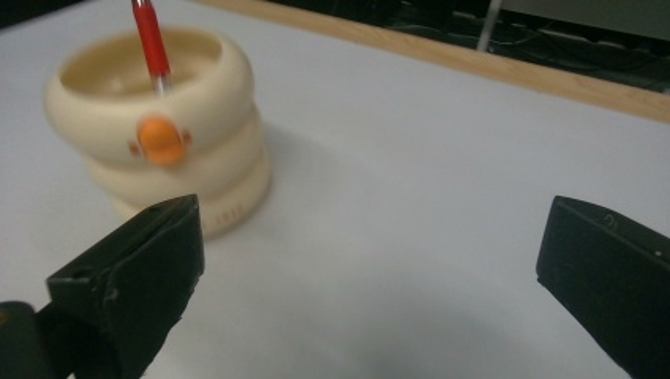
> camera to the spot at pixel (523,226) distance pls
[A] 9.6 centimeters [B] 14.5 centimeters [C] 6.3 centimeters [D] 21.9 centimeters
[D]
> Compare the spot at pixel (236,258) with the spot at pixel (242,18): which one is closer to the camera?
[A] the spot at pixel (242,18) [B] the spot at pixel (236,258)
[B]
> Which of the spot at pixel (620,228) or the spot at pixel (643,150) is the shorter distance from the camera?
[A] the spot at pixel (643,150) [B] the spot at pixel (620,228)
[B]
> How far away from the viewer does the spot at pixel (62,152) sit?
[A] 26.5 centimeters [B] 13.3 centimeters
[A]
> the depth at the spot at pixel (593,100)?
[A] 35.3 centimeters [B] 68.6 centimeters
[A]
